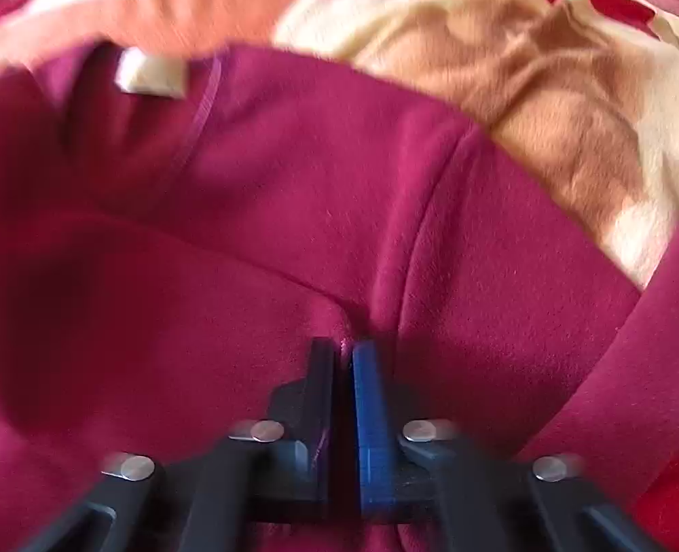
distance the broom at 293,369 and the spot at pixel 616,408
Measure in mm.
not visible
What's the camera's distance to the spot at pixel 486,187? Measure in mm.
136
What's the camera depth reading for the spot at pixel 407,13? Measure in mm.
171
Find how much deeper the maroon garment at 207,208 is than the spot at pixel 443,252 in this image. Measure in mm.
20
